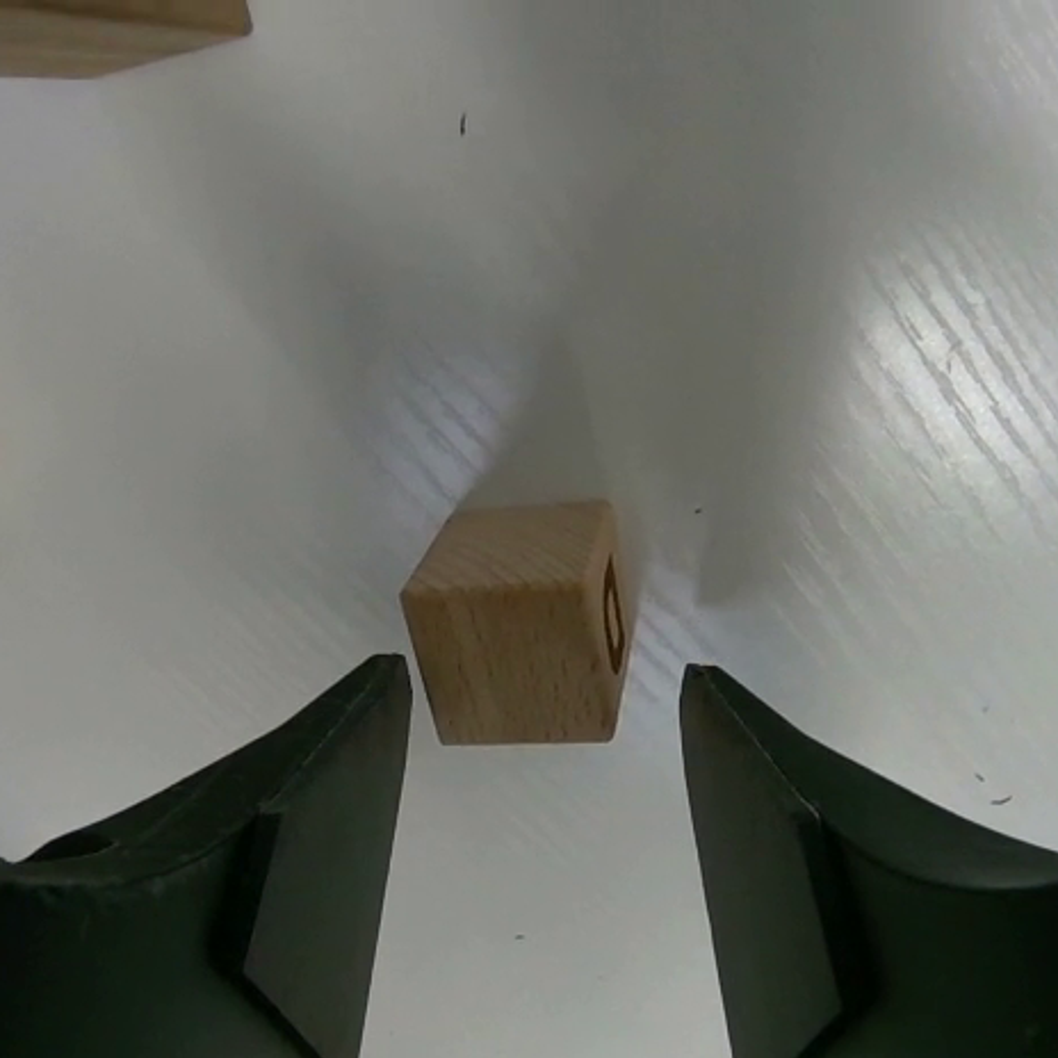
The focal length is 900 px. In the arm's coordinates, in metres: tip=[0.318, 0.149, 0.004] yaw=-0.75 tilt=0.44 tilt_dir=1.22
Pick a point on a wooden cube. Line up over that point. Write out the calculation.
Wooden cube: at (514, 598)
Going straight down, the gripper lands at: (535, 688)
Gap right in the image: about -0.001 m
Gap up in the image: about 0.022 m
Image right, in the arm's axes = (cos(yaw), sin(yaw)) = (cos(-0.75), sin(-0.75)) = (0.732, -0.682)
Image up, in the arm's axes = (-sin(yaw), cos(yaw)) = (0.682, 0.732)
Move = gap right * image right + gap up * image up = -0.001 * (0.732, -0.682) + 0.022 * (0.682, 0.732) = (0.014, 0.017) m
Target = tip + move = (0.318, 0.149) + (0.014, 0.017) = (0.332, 0.166) m
Distance to move = sqrt(0.014^2 + 0.017^2) = 0.022 m
Lined up already (within 0.02 m)? 0.022 >= 0.02, so no
